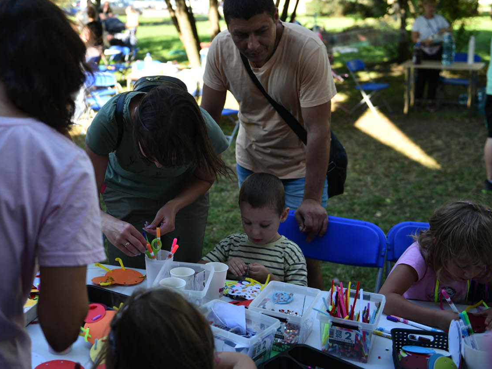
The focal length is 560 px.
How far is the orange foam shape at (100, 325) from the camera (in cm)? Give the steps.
Opposite edges: (83, 333), (115, 313)
Real size ≈ 11.3 cm
Apparent size = √((115 - 83)² + (333 - 313)²) = 38 px
Depth = focal length · real size / apparent size = 560 · 11.3 / 38 = 166.5 cm
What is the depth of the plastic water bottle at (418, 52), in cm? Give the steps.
Opposite edges: (419, 42), (417, 64)
Real size ≈ 32.2 cm
Apparent size = √((419 - 417)² + (64 - 42)²) = 22 px
Depth = focal length · real size / apparent size = 560 · 32.2 / 22 = 819.6 cm
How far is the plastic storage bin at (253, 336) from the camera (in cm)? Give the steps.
Opposite edges: (199, 307), (276, 332)
Real size ≈ 22.0 cm
Apparent size = √((276 - 199)² + (332 - 307)²) = 81 px
Depth = focal length · real size / apparent size = 560 · 22.0 / 81 = 152.1 cm
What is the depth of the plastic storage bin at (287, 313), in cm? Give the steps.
Opposite edges: (249, 304), (319, 304)
Real size ≈ 22.0 cm
Apparent size = 319 - 249 = 70 px
Depth = focal length · real size / apparent size = 560 · 22.0 / 70 = 176.0 cm
